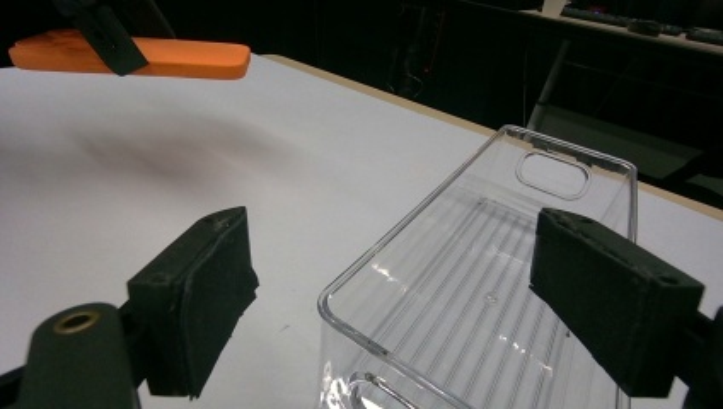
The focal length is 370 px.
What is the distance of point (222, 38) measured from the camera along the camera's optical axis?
4.457ft

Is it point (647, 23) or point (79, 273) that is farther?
point (647, 23)

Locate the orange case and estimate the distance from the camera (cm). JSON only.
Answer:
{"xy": [186, 55], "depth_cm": 27.5}

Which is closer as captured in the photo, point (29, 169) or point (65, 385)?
point (65, 385)

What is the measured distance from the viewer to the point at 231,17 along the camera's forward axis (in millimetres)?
1345

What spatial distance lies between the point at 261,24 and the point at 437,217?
4.839 feet

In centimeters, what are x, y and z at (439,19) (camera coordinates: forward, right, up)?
(192.6, 40.8, 96.3)

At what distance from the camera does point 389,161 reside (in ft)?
1.279

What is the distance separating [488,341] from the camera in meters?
0.215

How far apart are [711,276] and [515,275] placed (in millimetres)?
174

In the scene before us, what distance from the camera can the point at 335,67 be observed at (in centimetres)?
168.3

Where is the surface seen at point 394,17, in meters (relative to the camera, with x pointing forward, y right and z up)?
(1.554, 0.143, 0.784)

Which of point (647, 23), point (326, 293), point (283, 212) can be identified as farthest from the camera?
point (647, 23)

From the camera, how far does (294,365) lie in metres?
0.188

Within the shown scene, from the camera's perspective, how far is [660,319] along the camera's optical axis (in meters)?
0.064

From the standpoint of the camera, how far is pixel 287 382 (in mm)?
180

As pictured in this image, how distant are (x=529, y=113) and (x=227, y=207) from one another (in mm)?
1813

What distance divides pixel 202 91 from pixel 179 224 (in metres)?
0.286
